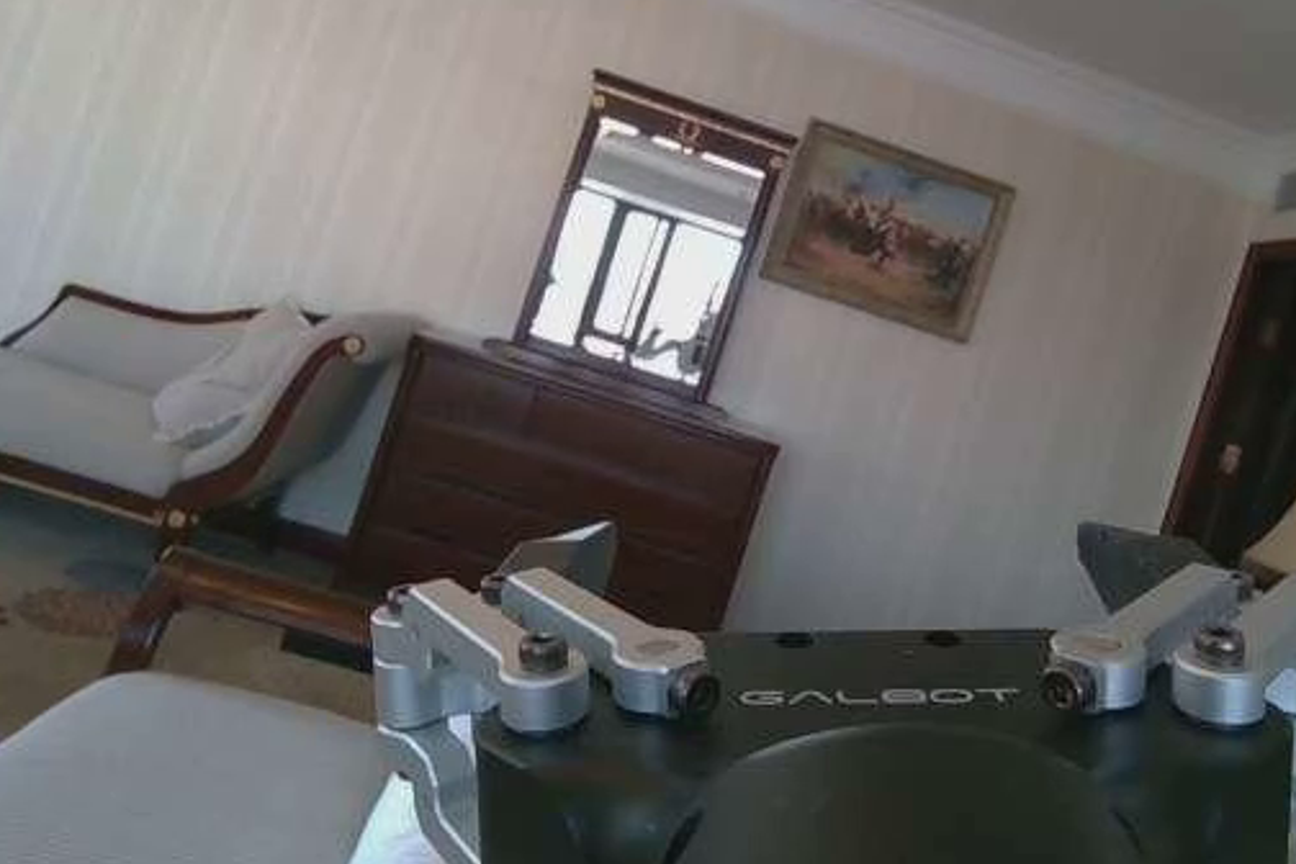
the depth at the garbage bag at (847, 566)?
Not visible
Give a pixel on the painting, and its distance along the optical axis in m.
(885, 227), 3.71 m
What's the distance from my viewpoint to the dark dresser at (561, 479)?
Around 3.10 m
